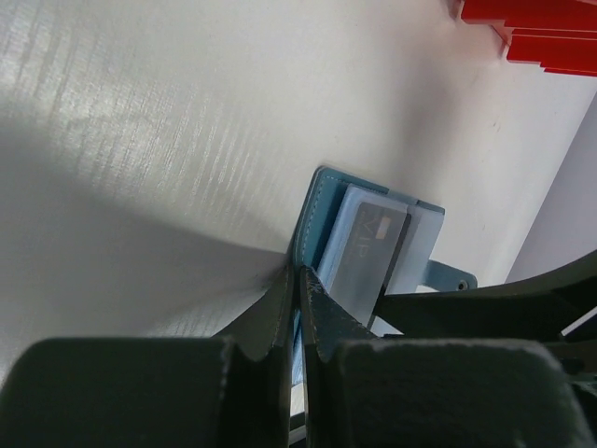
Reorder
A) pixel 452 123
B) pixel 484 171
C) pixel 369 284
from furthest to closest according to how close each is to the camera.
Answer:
pixel 484 171
pixel 452 123
pixel 369 284

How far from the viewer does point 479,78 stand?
0.228m

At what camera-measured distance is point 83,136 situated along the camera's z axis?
0.081 meters

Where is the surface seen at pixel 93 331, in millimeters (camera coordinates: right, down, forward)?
(-53, 27, 100)

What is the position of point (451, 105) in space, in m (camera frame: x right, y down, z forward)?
(0.094, -0.074, 0.212)

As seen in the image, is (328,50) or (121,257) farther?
(328,50)

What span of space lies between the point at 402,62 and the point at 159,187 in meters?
0.120

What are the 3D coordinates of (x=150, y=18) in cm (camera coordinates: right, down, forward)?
(-3.1, -4.7, 8.1)

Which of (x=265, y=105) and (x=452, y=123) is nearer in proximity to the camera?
(x=265, y=105)

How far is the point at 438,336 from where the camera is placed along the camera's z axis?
0.199 meters

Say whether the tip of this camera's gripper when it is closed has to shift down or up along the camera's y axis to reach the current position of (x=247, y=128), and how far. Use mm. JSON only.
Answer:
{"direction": "up", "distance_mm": 48}

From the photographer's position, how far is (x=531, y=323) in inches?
7.01

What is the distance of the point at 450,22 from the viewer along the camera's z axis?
0.576ft

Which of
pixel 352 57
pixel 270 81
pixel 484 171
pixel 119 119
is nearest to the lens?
pixel 119 119

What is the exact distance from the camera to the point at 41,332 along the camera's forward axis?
90 millimetres

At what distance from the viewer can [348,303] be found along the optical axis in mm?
191

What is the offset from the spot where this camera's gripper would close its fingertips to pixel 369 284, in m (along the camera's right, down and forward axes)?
(0.045, 0.012, 0.052)

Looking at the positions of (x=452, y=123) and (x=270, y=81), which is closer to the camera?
(x=270, y=81)

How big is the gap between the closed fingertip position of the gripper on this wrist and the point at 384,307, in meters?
0.087

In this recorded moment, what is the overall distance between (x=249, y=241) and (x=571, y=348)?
139 millimetres

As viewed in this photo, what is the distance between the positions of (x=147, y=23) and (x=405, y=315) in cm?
18.2

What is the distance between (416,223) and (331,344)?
0.561 feet

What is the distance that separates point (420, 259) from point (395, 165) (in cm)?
8.9

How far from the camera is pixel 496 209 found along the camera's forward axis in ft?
1.326

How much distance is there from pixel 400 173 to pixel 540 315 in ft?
0.325

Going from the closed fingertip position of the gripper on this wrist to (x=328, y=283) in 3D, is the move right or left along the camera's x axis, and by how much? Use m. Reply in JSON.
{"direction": "right", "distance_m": 0.019}

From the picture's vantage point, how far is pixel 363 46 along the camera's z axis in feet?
0.445
